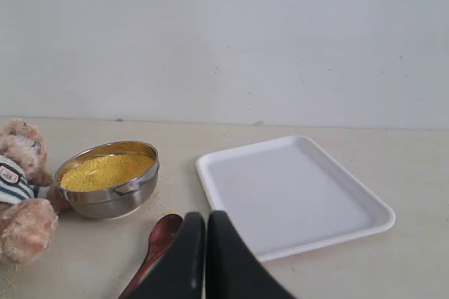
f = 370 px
Query: Where does the spoon at (157, 240) sit laterally compared with the fingertips? Answer in inches. Positive means left.
Result: +2
Query: Where does the tray at (293, 192) sit laterally compared with the fingertips? Answer in inches. Count left as positive.
Result: -5
Query: If the end effector travels 5.6 in straight along where it's pointed, does it stop short of the tray at (293, 192)? Return a boolean.
Result: True
Query: How far in the gripper's pointing direction does the spoon at (157, 240) lie beyond the fingertips? Answer in inches.
Result: 11
